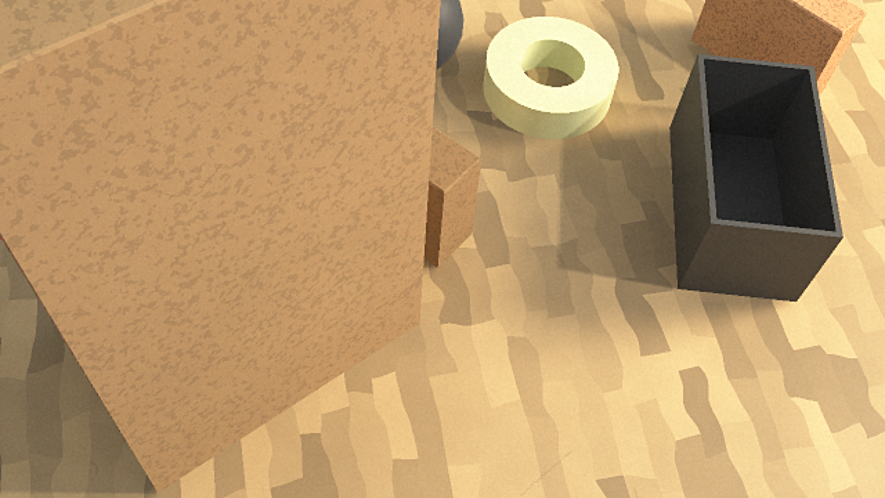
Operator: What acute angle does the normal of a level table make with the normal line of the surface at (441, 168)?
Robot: about 0 deg
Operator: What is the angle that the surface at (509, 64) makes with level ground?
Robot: about 0 deg
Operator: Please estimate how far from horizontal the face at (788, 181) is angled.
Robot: about 90 deg
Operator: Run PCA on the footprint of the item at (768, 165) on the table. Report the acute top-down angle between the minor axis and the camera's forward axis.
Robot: about 85 deg
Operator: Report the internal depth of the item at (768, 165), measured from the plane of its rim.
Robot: about 0.048 m
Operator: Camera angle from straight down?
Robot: about 34 deg
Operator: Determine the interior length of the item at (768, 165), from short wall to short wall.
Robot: about 0.088 m
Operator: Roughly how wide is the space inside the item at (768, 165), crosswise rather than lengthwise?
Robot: about 0.047 m
